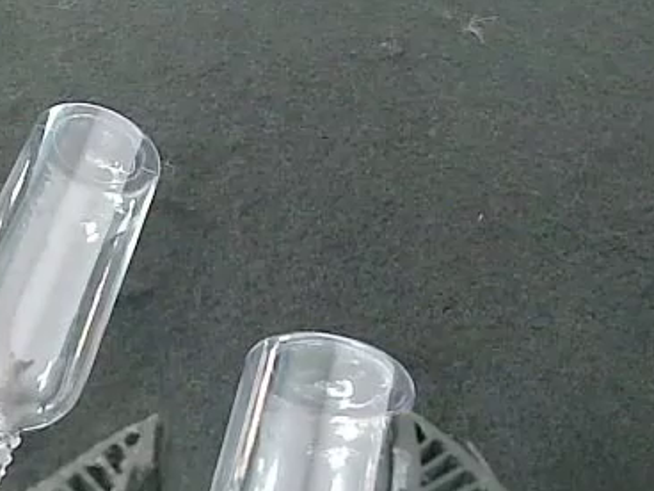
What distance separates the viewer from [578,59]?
0.27 metres

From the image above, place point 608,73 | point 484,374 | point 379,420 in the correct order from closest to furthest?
point 379,420, point 484,374, point 608,73

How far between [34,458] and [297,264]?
3.55 inches

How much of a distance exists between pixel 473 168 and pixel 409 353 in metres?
0.07

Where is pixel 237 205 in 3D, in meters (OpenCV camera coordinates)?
(-0.027, -0.012, 0.247)

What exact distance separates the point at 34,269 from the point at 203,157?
7.6cm

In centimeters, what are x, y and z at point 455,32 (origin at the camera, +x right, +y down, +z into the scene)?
(4.3, -7.2, 28.6)

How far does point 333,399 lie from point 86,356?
0.07 meters

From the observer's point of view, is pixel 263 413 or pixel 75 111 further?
pixel 75 111

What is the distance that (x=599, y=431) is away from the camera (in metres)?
0.20

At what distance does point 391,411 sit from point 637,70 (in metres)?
0.16

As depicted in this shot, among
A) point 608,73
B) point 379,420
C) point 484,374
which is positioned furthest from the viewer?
point 608,73

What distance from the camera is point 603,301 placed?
0.726 ft

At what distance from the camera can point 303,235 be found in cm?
23.9

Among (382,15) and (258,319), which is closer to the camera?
(258,319)

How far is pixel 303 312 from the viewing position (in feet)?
0.73

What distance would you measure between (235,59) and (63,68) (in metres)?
0.06

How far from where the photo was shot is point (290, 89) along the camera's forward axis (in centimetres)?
27.5

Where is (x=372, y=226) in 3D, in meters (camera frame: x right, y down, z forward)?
(0.013, -0.005, 0.240)

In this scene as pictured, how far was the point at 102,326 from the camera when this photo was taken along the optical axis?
21.3 cm

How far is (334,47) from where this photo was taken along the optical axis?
28.7cm

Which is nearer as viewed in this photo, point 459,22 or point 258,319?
point 258,319

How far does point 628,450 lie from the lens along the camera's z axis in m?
0.20
